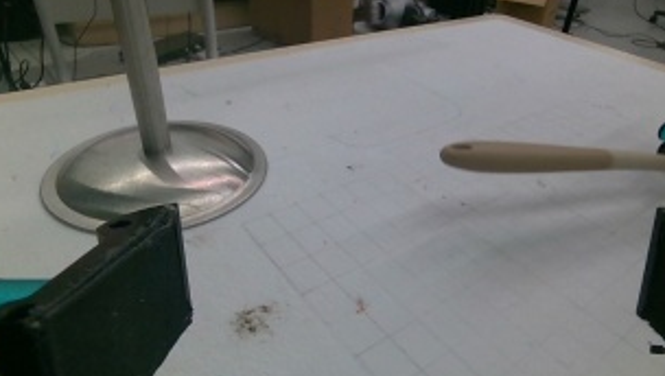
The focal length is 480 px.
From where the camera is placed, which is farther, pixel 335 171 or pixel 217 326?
pixel 335 171

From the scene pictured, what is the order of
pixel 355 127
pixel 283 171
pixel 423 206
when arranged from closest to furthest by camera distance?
1. pixel 423 206
2. pixel 283 171
3. pixel 355 127

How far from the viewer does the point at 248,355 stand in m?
0.225

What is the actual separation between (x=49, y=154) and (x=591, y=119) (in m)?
0.482

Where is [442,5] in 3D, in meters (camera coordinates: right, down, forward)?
(0.710, -1.166, 3.009)

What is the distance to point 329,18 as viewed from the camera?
2.289m

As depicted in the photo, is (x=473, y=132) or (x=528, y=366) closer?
(x=528, y=366)

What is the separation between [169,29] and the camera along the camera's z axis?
7.815 feet

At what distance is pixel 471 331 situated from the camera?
0.779ft

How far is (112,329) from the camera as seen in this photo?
68mm

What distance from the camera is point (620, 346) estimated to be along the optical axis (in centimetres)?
23.0

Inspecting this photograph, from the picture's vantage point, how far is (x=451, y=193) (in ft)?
1.118

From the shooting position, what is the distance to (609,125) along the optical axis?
0.449m

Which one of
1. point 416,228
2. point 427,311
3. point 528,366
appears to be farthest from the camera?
point 416,228

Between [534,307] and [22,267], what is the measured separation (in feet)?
0.923

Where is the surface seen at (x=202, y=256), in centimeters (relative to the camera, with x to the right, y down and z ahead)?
(-7.5, 4.0, 28.0)

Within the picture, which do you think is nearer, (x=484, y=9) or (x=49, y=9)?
(x=49, y=9)

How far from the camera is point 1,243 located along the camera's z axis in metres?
0.285

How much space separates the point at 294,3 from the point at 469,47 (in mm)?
1821

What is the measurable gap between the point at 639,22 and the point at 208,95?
3811mm

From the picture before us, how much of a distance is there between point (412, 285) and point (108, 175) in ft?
0.720

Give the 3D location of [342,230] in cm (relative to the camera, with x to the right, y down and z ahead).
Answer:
(0.7, 2.7, 30.3)

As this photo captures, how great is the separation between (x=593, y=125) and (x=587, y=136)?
3.1cm
